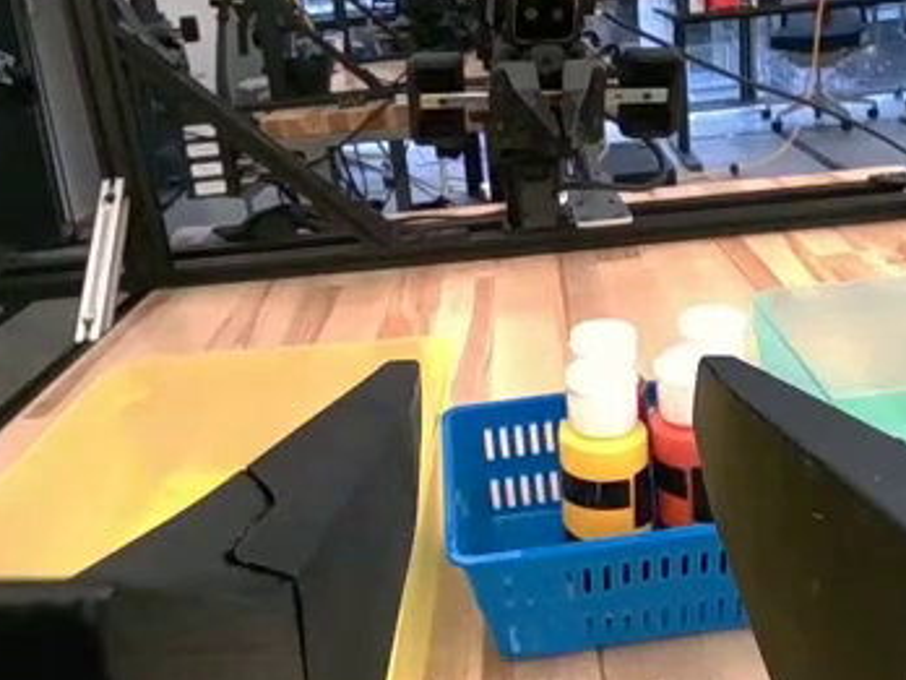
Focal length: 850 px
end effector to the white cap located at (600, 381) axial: 180 mm
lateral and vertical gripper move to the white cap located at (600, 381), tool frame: right 28 mm; down 94 mm
